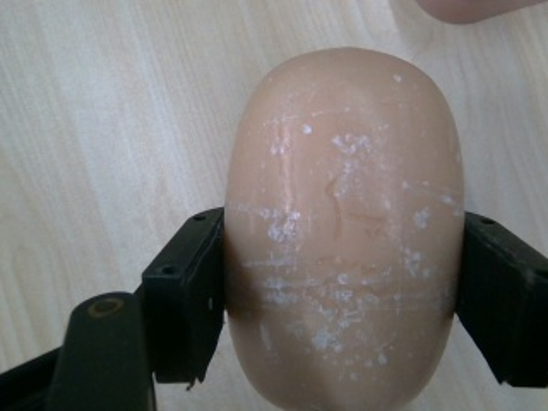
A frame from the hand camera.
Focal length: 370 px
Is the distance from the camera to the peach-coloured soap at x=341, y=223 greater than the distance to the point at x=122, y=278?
no

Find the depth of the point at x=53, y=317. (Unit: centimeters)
15.2 centimeters

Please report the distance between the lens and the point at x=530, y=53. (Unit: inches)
5.4 inches

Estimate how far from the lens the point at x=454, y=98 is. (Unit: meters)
0.140 meters

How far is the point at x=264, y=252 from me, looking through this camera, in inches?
2.9 inches

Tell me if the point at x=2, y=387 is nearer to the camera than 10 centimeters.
yes

